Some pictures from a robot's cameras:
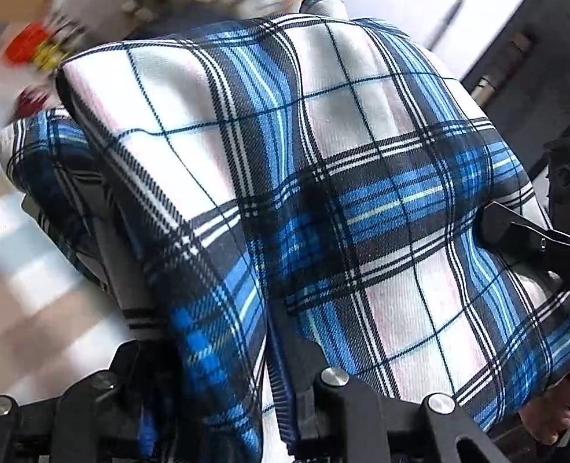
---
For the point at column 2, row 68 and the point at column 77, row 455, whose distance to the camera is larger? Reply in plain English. Seen from the camera, of the point at column 2, row 68 and the point at column 77, row 455 the further one is the point at column 2, row 68.
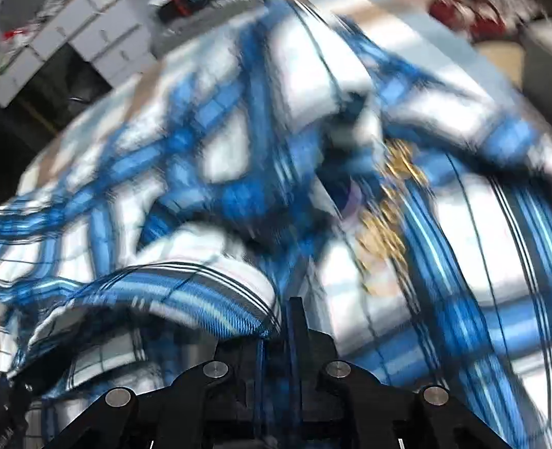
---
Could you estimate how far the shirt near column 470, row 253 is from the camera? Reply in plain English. The shirt near column 470, row 253 appears at a camera distance of 13.4 cm.
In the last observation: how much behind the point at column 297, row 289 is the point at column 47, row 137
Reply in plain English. Along the optical axis, the point at column 47, row 137 is offset behind the point at column 297, row 289 by 136.8 cm.
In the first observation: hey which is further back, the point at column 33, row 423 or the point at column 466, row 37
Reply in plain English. From the camera's viewpoint, the farther of the point at column 33, row 423 and the point at column 466, row 37 is the point at column 466, row 37.
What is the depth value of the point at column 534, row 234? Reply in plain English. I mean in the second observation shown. The range from the camera to the point at column 534, row 234 is 12.2 cm.
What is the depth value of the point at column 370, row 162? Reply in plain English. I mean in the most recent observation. The point at column 370, row 162 has a depth from the camera of 16.4 cm.
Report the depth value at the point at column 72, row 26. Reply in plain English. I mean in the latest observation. The camera is separated from the point at column 72, row 26 by 99.0 cm.
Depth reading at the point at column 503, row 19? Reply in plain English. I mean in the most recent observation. From where the picture was taken, the point at column 503, row 19 is about 67.6 cm away.
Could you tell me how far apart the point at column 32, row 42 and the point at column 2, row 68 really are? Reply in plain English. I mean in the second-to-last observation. As the crow flies, the point at column 32, row 42 to the point at column 2, row 68 is 19.5 cm.
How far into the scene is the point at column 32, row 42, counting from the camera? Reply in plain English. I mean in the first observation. The point at column 32, row 42 appears at a camera distance of 115.7 cm.
